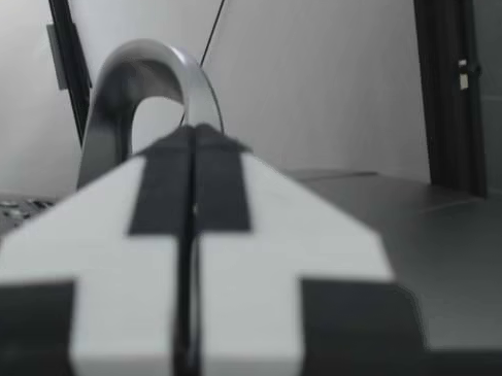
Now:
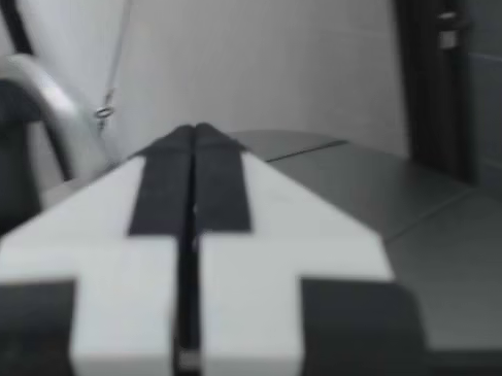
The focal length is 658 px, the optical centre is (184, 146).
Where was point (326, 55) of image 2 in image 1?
[363, 114]
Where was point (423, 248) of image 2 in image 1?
[438, 222]
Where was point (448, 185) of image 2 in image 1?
[463, 197]
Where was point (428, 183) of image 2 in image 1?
[446, 195]
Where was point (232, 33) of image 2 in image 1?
[283, 104]
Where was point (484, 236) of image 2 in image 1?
[489, 218]
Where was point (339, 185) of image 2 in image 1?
[371, 194]
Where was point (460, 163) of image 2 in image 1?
[474, 188]
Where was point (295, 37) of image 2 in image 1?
[337, 101]
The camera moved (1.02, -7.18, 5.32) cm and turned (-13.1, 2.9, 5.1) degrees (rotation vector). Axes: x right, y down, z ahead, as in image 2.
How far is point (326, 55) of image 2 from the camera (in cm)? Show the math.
In image 1: (363, 114)
Lens distortion: small
Without the rotation = (363, 114) rotated by (13.1, -2.9, -5.1) degrees = (324, -55)
Shift in y = -55 - 55 = -110 px
Pixels from centre = -55 - 146 = -201 px
Depth = (focal length * move down - pixels from centre * move ahead) / shift = (658 * (-7.18) - (-201) * 5.32) / (-110) = (-4724.44 - (-1069.32)) / (-110) = -3655.12 / (-110) = 33.2 cm
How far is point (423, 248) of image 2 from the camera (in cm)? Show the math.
In image 1: (438, 222)
Lens distortion: small
Without the rotation = (438, 222) rotated by (13.1, -2.9, -5.1) degrees = (400, 50)
Shift in y = 50 - 248 = -198 px
Pixels from centre = 50 - 146 = -96 px
Depth = (focal length * move down - pixels from centre * move ahead) / shift = (658 * (-7.18) - (-96) * 5.32) / (-198) = (-4724.44 - (-510.72)) / (-198) = -4213.72 / (-198) = 21.3 cm
